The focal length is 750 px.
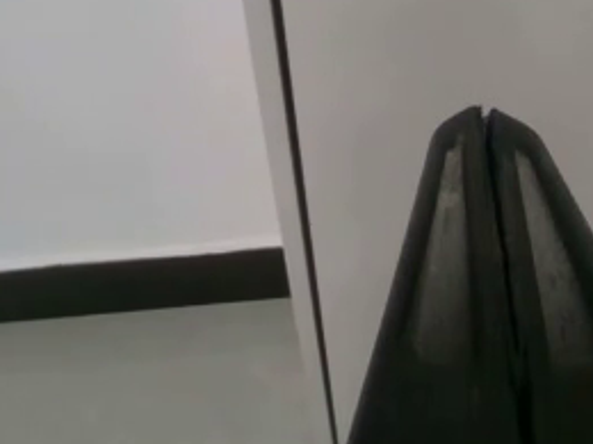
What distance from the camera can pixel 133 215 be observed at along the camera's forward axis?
799 millimetres

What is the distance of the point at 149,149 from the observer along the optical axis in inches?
28.94

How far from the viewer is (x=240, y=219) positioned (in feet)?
2.629

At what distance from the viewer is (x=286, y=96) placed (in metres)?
0.282

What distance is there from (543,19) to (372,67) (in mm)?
67

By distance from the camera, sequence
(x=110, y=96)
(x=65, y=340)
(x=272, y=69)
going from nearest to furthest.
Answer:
(x=272, y=69) → (x=110, y=96) → (x=65, y=340)

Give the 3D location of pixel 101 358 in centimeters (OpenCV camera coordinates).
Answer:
(-20.3, 14.5, 85.5)

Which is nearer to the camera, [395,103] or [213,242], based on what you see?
[395,103]

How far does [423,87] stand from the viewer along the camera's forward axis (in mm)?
282

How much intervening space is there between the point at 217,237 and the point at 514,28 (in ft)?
1.918

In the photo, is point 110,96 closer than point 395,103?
No

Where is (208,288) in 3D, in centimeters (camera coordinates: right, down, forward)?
(-9.3, 7.2, 86.0)

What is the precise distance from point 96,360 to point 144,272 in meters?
0.108

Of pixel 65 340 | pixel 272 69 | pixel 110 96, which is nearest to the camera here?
pixel 272 69

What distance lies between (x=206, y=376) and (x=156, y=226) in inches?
6.59

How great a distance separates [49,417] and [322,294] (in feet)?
1.801

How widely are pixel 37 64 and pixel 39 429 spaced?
1.228 feet

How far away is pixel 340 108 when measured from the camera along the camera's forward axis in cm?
28.6

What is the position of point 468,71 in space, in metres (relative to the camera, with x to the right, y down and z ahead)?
(0.066, -0.058, 0.278)

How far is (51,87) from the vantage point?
689 mm

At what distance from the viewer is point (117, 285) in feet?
2.810

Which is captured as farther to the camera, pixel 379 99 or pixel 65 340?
pixel 65 340

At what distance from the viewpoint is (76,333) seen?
88.1 cm
